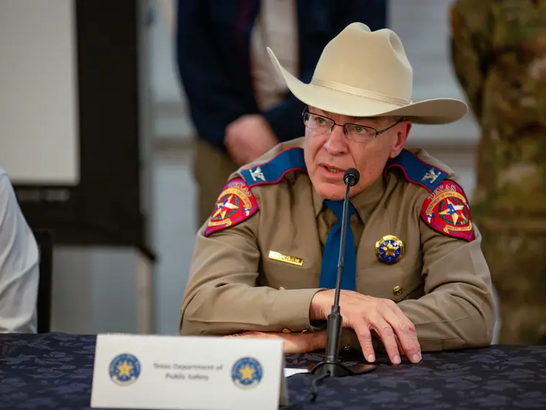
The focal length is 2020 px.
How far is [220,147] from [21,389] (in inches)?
154

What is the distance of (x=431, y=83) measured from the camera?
33.1ft

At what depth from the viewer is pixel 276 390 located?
3275 mm

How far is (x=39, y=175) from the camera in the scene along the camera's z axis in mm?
8497

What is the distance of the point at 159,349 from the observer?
11.1 feet

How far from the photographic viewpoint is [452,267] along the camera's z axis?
4.76 metres

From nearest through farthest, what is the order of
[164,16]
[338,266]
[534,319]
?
[338,266] → [534,319] → [164,16]

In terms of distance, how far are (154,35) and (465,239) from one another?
581cm

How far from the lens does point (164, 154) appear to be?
10.5 meters

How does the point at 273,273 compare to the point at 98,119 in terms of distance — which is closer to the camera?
the point at 273,273

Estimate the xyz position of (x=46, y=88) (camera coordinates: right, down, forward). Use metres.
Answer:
(-0.95, -0.49, 8.47)

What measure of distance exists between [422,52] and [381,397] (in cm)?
663

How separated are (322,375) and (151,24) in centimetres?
501

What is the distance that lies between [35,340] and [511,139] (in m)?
3.28

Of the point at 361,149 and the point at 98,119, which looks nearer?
the point at 361,149

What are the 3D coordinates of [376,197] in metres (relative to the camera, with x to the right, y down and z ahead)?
(0.26, -0.02, 5.00)

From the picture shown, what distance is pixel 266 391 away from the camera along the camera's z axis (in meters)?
3.29

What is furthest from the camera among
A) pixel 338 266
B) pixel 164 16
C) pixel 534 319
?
pixel 164 16

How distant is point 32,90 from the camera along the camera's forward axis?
8.50 metres

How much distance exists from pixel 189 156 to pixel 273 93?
307cm

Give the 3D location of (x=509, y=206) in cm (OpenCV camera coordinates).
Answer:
(88, 0, 751)

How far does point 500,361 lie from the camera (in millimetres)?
4197
